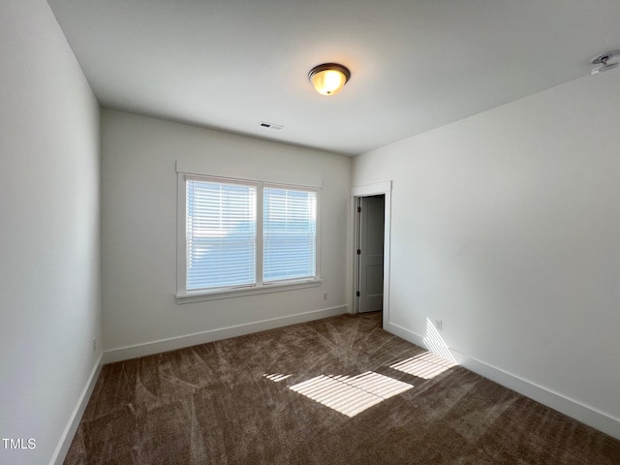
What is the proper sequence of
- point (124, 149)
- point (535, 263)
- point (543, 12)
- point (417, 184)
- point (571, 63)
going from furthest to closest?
point (417, 184) → point (124, 149) → point (535, 263) → point (571, 63) → point (543, 12)

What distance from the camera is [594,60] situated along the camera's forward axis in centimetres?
188

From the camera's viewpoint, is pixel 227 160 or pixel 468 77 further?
pixel 227 160

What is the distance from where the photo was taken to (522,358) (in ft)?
8.03

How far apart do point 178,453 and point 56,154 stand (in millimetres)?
2056

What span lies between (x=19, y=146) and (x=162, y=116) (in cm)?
207

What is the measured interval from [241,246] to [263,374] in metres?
1.64

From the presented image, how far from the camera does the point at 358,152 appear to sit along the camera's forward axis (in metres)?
4.34

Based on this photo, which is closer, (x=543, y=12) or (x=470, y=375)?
(x=543, y=12)

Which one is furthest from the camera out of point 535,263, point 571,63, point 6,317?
point 535,263

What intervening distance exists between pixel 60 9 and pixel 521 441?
408 centimetres

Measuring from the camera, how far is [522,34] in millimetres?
1659

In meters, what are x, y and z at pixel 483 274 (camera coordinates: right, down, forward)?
(1.81, 0.44, 2.75)

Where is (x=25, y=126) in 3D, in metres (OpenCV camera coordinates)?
(-1.33, -0.50, 1.23)

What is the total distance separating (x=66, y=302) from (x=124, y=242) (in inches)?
50.4

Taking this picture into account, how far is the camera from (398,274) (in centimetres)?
374

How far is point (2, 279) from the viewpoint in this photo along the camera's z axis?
1.04 m

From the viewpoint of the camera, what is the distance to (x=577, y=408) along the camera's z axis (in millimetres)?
2102

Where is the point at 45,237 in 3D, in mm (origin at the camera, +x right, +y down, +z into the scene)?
(-1459, 29, 1450)

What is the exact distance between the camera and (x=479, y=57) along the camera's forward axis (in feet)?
6.22

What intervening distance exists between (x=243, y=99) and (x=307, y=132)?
107 cm

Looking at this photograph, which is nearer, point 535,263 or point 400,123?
point 535,263

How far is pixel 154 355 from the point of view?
3.04 m
